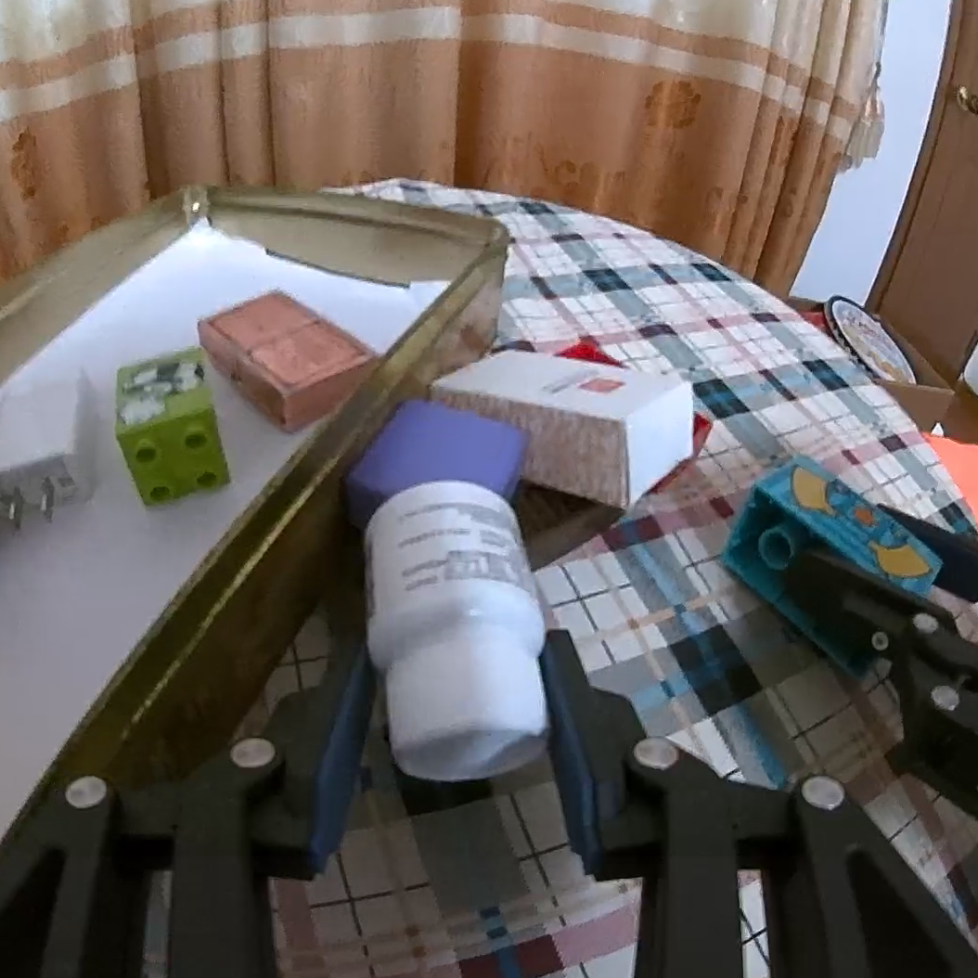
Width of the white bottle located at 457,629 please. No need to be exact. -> about 3 centimeters
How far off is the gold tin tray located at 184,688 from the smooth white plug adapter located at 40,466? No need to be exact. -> about 10 centimeters
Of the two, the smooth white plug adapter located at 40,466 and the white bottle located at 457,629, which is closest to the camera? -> the white bottle
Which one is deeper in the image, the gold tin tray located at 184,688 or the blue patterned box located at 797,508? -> the blue patterned box
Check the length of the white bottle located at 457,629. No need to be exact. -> about 6 centimeters
